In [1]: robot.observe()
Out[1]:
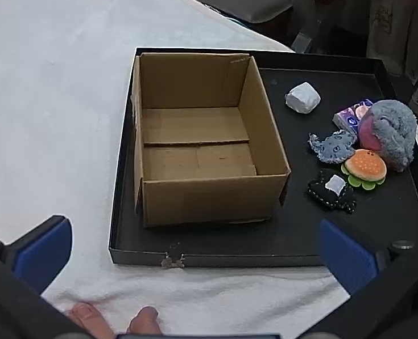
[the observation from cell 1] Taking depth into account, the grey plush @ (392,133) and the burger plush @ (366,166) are 0.058 m apart.
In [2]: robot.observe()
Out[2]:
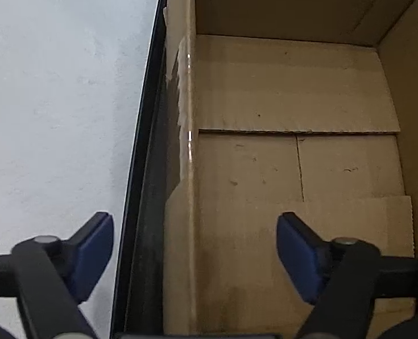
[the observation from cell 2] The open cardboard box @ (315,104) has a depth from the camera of 0.259 m.
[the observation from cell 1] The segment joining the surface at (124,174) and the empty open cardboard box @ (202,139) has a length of 0.114 m.
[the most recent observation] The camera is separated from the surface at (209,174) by 0.242 m.
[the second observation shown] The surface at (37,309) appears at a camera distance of 0.071 m.
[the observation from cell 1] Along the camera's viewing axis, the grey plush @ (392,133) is 0.529 m out.
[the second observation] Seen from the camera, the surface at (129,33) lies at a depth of 0.274 m.
